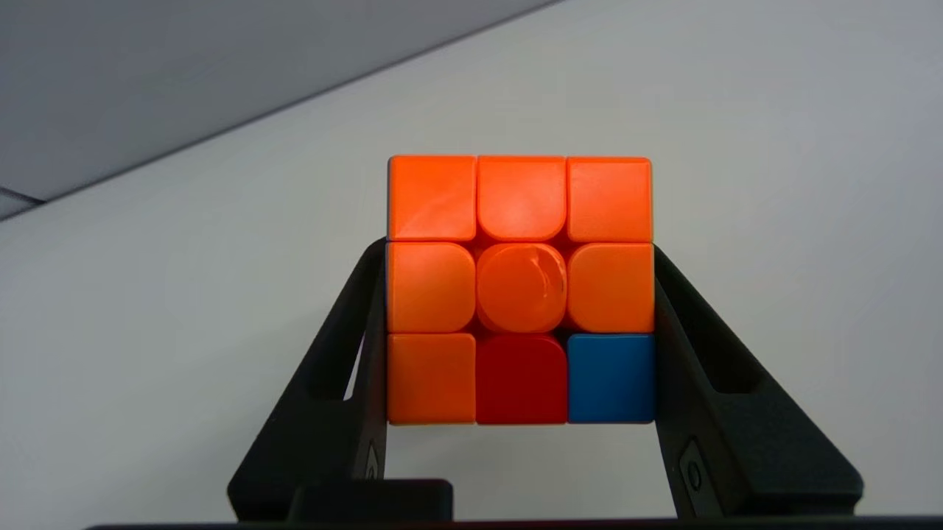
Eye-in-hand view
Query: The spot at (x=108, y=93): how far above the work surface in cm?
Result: 5.3cm
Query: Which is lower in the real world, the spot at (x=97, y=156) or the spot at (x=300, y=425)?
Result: the spot at (x=97, y=156)
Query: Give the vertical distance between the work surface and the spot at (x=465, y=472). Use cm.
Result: 0.0cm
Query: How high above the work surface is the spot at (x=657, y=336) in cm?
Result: 12.5cm
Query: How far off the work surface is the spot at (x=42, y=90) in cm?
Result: 6.5cm
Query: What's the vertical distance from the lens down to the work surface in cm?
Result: 22.6cm
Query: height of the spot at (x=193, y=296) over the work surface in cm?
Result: 0.0cm
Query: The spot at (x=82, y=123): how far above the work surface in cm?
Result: 4.3cm
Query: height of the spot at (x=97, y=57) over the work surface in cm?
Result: 7.2cm
